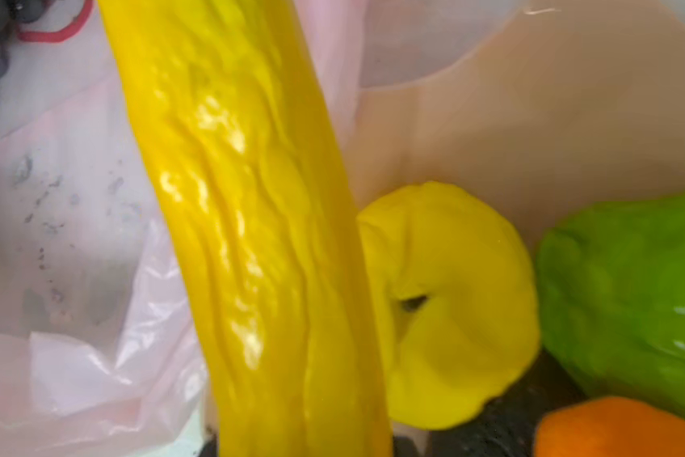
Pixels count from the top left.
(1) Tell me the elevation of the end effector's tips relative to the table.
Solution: 0.147 m
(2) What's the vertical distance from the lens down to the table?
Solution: 0.244 m
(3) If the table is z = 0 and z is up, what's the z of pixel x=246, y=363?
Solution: 0.178 m
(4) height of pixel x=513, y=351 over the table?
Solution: 0.082 m
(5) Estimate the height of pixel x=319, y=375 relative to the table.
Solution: 0.175 m
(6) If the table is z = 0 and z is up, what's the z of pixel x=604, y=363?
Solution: 0.071 m
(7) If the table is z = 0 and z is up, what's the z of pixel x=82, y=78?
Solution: 0.000 m
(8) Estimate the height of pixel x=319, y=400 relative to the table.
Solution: 0.175 m
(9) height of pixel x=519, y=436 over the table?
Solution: 0.055 m
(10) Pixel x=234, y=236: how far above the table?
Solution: 0.180 m
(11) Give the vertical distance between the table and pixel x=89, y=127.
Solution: 0.000 m
